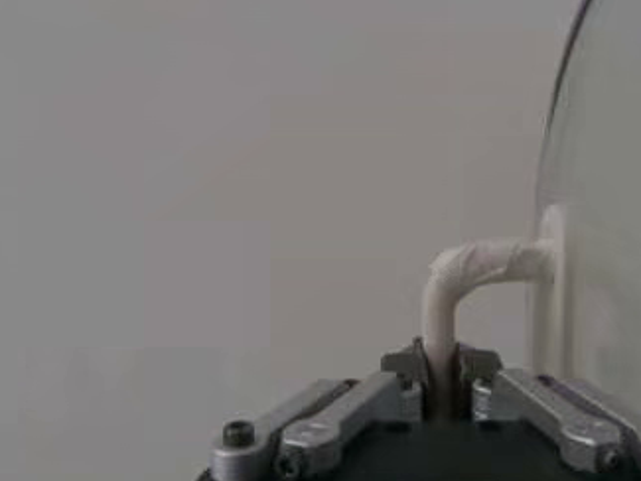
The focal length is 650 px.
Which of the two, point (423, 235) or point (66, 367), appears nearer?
point (423, 235)

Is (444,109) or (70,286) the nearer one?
(444,109)

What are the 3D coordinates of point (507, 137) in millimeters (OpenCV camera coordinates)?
(150, -83, 505)

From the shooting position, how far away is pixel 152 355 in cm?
58.1

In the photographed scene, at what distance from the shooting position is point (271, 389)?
0.565 m

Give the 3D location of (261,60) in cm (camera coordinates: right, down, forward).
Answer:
(-4.7, -14.8, 53.6)

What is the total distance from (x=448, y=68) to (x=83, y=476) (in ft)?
1.536

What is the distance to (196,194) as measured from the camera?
56.0cm

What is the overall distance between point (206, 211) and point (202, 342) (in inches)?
4.37

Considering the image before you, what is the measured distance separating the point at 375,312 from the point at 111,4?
33.7cm

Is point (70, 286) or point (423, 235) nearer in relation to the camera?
point (423, 235)

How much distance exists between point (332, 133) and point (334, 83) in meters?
0.040

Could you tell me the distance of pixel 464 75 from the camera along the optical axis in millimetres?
506

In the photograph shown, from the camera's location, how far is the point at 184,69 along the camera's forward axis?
550mm

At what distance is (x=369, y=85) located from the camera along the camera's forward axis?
521 millimetres

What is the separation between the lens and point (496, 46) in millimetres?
498

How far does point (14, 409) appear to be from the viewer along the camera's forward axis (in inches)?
23.80

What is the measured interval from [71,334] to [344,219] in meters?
0.257

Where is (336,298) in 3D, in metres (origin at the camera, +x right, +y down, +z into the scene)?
(0.015, 0.048, 0.546)

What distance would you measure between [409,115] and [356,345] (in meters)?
0.193

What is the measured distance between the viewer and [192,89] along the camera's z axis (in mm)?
551
